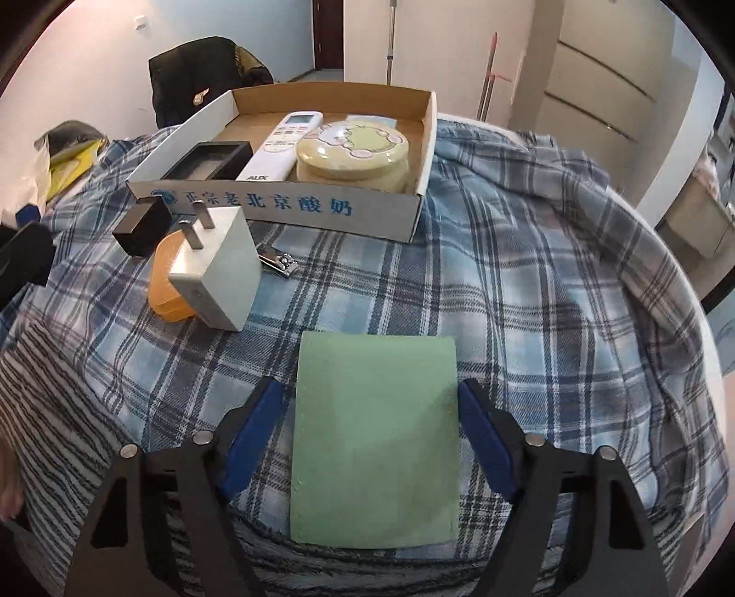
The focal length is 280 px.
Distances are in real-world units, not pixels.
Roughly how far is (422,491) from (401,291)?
10.0 centimetres

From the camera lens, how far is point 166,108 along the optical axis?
85.3cm

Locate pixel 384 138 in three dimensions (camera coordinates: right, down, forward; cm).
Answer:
(1.1, -10.1, 14.8)

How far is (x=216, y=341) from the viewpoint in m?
0.133

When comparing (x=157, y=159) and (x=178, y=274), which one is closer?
(x=178, y=274)

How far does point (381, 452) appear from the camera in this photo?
101 mm

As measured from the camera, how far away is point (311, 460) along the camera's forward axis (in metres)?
0.099

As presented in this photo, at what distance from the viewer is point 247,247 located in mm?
131

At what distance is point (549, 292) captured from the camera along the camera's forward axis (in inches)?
5.58

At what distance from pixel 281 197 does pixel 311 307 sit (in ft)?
0.227

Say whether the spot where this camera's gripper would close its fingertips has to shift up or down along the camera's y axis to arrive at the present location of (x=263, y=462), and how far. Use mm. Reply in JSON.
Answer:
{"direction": "down", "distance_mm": 31}

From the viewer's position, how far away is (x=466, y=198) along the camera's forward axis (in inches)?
7.21

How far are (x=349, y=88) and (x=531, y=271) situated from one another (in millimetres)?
249

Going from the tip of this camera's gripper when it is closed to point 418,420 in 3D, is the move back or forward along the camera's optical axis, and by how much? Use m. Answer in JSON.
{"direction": "back", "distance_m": 0.022}

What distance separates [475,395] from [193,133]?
32.9 centimetres

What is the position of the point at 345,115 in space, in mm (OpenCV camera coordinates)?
(-23, -203, 250)

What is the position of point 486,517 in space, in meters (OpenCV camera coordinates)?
(0.052, 0.092, 0.089)

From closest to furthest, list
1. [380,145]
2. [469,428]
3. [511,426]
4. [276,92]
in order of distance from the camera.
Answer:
[511,426]
[469,428]
[380,145]
[276,92]

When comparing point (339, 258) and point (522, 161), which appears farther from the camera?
point (522, 161)

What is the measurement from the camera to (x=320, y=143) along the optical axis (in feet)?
0.479

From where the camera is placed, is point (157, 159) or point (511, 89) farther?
point (511, 89)

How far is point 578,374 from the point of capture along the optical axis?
123mm

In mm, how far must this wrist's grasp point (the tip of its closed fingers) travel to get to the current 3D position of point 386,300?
45

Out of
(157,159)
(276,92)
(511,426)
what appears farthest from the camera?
(276,92)

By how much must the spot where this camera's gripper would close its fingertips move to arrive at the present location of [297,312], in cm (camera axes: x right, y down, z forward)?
(-3.7, -3.3, 1.4)

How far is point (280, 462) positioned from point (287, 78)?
12.659 ft

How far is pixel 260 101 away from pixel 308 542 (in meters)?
0.389
